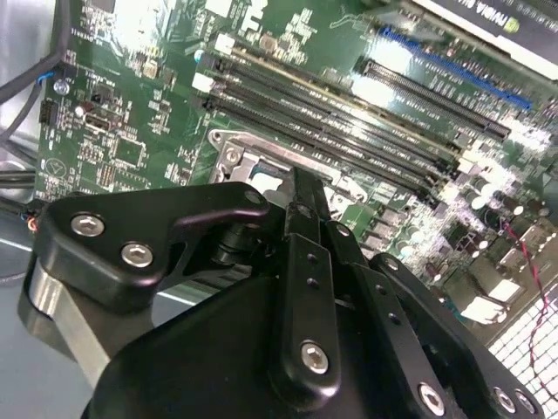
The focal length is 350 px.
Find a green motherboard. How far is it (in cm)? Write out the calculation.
Pixel: (175, 91)
Edges: (61, 66), (547, 171)
Apparent size = sqrt((547 - 61)^2 + (171 - 66)^2) = 497 px
True size: about 28.7 cm
Distance from the camera = focal length * true size / apparent size = 350 * 28.7 / 497 = 20.2 cm
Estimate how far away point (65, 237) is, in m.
0.07
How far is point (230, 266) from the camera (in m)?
0.11
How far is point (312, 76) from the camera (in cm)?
18.4
